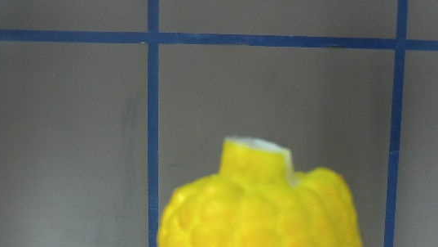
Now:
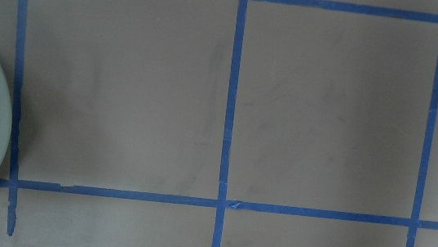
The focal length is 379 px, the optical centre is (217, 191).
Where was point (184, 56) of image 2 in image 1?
[90, 116]
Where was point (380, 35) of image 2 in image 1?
[322, 70]
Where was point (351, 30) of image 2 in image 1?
[287, 68]
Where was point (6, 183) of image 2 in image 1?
out of view
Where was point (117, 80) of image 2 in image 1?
[13, 153]
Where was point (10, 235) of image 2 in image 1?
out of view
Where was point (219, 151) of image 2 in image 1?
[145, 224]
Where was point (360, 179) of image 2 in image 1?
hidden
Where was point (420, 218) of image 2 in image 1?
out of view
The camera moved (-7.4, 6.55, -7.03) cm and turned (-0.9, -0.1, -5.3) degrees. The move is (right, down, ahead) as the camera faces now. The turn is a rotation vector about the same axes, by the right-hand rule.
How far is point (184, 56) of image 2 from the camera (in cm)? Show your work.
In image 1: (90, 116)
Lens distortion: small
Without the rotation = (90, 116) rotated by (0.9, 0.1, 5.3) degrees = (98, 98)
Disparity in x = 98 − 184 = -86 px
Pixels from centre = 98 − 217 = -119 px
Depth = (focal length × move right − pixels from centre × move ahead) ÷ disparity = (379 × (-7.4) − (-119) × (-7.03)) ÷ (-86) = (-2804.6 − 836.57) ÷ (-86) = -3641.17 ÷ (-86) = 42.3 cm
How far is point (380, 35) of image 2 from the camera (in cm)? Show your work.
In image 1: (322, 70)
Lens distortion: small
Without the rotation = (322, 70) rotated by (0.9, 0.1, 5.3) degrees = (334, 74)
Disparity in x = 334 − 380 = -46 px
Pixels from centre = 334 − 217 = 117 px
Depth = (focal length × move right − pixels from centre × move ahead) ÷ disparity = (379 × (-7.4) − 117 × (-7.03)) ÷ (-46) = (-2804.6 − (-822.51)) ÷ (-46) = -1982.09 ÷ (-46) = 43.1 cm
